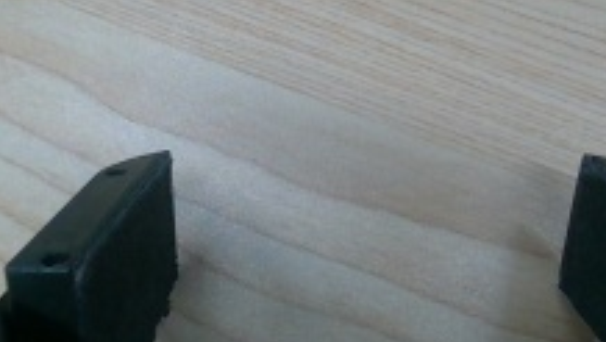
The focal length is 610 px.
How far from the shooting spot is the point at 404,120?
12.1 centimetres

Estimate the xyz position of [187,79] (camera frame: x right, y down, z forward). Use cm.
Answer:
(-2.4, -1.9, 12.6)

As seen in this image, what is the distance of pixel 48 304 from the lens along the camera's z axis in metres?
0.063

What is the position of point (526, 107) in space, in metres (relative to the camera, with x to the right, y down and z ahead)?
(0.045, -0.013, 0.122)

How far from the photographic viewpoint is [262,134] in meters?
0.120

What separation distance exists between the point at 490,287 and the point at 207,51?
0.075 m

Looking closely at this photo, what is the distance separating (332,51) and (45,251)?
80 mm

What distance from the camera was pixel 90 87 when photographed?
0.413 ft

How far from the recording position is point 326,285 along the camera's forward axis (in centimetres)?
10.5

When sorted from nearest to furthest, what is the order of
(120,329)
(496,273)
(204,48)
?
(120,329) → (496,273) → (204,48)

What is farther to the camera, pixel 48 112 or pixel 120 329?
pixel 48 112

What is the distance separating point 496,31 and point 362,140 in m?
0.041

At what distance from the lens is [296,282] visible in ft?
0.345

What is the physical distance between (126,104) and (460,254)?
0.072m

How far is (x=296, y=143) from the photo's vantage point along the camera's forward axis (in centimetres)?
11.9

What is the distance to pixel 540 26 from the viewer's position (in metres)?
0.132

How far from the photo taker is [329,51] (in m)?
0.129

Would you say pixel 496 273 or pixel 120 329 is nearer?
pixel 120 329

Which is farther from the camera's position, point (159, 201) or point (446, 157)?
point (446, 157)

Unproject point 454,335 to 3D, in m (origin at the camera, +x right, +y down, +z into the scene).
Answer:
(0.025, 0.027, 0.100)

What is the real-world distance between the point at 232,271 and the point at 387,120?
0.043 meters

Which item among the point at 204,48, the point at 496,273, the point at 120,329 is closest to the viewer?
the point at 120,329
